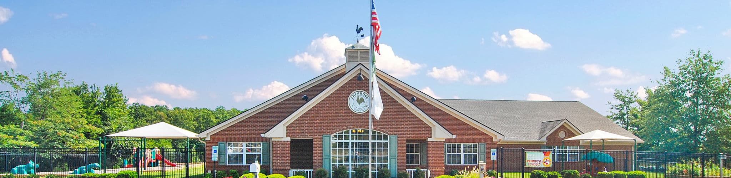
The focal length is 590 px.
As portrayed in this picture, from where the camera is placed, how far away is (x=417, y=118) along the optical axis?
2416 centimetres

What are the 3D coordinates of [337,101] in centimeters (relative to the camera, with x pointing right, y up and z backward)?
(-116, -52, -2394)

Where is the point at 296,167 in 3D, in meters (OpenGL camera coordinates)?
(-3.24, -3.66, -27.39)

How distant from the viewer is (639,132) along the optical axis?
41375mm

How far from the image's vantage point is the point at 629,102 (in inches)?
2063

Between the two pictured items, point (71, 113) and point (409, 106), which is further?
point (71, 113)

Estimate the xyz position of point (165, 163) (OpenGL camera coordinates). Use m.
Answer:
(-13.97, -5.20, -40.94)

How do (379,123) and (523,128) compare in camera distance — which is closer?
(379,123)

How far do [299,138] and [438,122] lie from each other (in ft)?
24.3

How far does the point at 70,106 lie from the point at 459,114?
85.4 ft

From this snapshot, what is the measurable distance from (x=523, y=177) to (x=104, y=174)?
663 inches

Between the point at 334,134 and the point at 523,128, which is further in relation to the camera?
the point at 523,128

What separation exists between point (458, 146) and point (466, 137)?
57cm

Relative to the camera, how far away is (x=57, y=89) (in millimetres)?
38562

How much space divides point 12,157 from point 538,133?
2796 cm

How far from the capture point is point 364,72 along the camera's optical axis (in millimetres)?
25859

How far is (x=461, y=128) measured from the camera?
1081 inches

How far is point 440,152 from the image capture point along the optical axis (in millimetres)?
24188

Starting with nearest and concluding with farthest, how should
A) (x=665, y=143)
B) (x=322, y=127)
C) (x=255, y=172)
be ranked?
(x=255, y=172) < (x=322, y=127) < (x=665, y=143)

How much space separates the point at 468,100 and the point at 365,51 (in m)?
11.6

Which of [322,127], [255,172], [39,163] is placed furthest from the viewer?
[39,163]

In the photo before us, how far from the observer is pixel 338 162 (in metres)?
23.7

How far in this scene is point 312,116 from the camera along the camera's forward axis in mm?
23656
